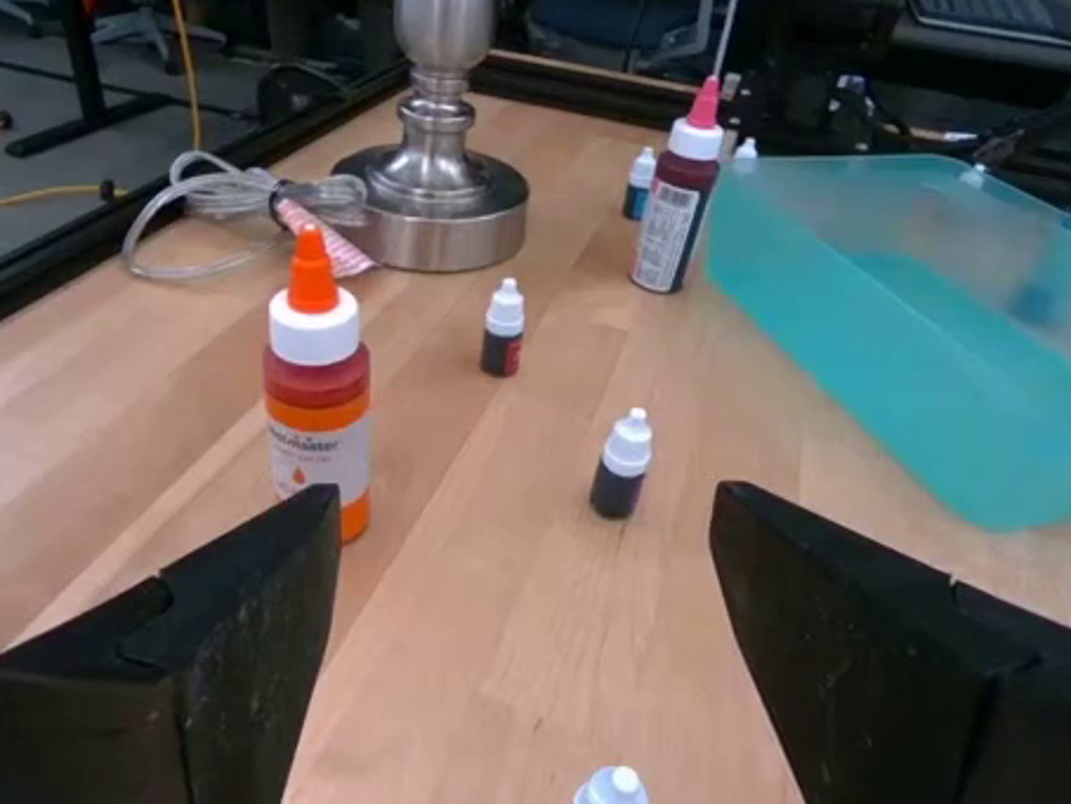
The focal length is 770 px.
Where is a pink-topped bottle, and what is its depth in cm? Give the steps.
Position in the image: (685, 178)
Edge pixels: (649, 287), (716, 78)
Span in the image = √((716 − 649)² + (287 − 78)²) = 219 px
Actual span ≈ 11.9 cm
Distance from the camera = focal length × actual span ÷ span in the image = 770 × 11.9 ÷ 219 = 41.8 cm
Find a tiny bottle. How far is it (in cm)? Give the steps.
Position in the image: (508, 305)
Edge pixels: (497, 376), (510, 278)
Span in the image = √((510 − 497)² + (376 − 278)²) = 99 px
Actual span ≈ 4.9 cm
Distance from the camera = focal length × actual span ÷ span in the image = 770 × 4.9 ÷ 99 = 38.1 cm
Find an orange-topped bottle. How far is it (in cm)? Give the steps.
Position in the image: (312, 354)
Edge pixels: (265, 384), (369, 384)
Span in the image = 369 − 265 = 104 px
Actual span ≈ 3.3 cm
Distance from the camera = focal length × actual span ÷ span in the image = 770 × 3.3 ÷ 104 = 24.4 cm
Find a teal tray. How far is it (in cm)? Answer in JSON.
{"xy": [1006, 335], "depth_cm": 47.1}
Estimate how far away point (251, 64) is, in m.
3.615
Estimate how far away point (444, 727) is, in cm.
23.2
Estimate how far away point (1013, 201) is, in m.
0.484
